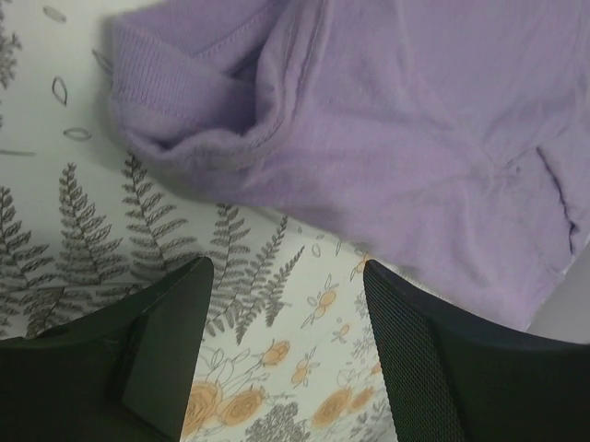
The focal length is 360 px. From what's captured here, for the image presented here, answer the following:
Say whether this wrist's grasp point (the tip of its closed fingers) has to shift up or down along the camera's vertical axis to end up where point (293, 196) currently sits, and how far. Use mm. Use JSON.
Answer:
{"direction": "up", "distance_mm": 29}

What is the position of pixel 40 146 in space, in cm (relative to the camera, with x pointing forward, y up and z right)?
(10.0, 2.2, -6.9)

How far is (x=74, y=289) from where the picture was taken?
123mm

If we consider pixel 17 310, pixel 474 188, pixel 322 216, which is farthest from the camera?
pixel 474 188

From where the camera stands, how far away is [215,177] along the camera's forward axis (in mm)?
114

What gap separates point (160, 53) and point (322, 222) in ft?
0.294

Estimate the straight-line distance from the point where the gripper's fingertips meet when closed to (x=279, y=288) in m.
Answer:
0.040

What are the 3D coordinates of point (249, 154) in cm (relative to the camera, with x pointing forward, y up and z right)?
(10.4, 2.0, -1.1)

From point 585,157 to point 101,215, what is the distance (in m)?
0.474

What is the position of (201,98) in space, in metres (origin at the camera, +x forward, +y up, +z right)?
(0.110, 0.038, -0.026)

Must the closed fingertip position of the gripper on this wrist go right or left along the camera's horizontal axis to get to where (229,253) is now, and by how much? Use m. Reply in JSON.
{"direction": "left", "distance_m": 0.024}

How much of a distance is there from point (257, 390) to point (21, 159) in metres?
0.176

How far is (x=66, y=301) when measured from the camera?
12.3cm

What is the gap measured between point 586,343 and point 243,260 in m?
0.697

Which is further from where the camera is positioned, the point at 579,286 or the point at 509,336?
the point at 579,286

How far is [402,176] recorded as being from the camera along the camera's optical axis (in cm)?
17.9

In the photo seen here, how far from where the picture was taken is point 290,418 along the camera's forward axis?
256 mm

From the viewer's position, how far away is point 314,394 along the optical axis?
261 millimetres

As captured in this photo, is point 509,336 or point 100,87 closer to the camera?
point 509,336

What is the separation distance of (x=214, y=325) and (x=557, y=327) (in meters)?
0.686

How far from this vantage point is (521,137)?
236mm

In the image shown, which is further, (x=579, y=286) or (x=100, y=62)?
(x=579, y=286)

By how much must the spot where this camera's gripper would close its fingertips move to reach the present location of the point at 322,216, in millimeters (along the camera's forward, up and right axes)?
(4, 21, 16)

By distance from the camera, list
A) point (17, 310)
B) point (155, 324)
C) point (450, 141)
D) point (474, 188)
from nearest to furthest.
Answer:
point (155, 324) → point (17, 310) → point (450, 141) → point (474, 188)

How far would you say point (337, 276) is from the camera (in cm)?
21.2

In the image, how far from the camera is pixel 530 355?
0.150 ft

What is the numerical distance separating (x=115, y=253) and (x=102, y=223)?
0.013 m
